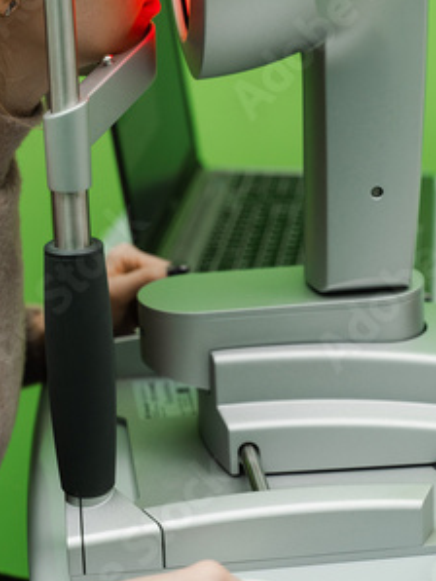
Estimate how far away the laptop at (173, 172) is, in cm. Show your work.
Opposite edges: (166, 0), (297, 263)
Real size ≈ 36.2 cm
Size in the image = √((297 − 166)² + (263 − 0)²) = 294 px
Focal length ≈ 1120 px
Distance from the camera = focal length × real size ÷ size in the image = 1120 × 36.2 ÷ 294 = 137.9 cm
